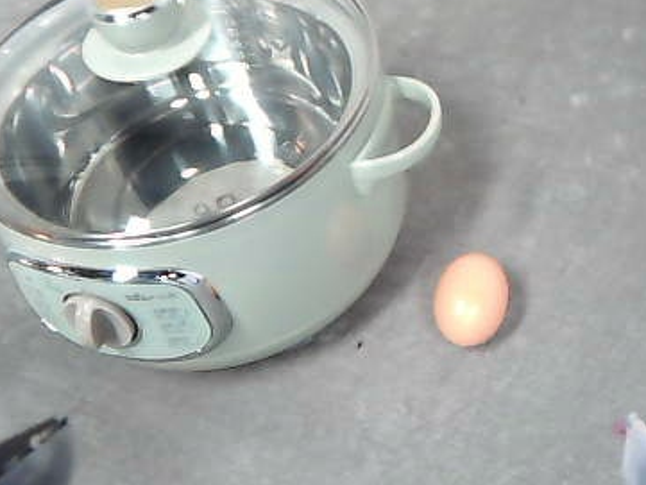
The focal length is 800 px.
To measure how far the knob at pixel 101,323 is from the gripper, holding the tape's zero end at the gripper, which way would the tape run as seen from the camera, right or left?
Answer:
left
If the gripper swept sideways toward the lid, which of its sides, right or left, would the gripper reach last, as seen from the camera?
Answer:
left
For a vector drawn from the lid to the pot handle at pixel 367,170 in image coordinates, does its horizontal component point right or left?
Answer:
right
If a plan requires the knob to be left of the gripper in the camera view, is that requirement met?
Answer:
yes
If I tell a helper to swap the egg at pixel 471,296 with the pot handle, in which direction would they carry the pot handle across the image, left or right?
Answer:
right
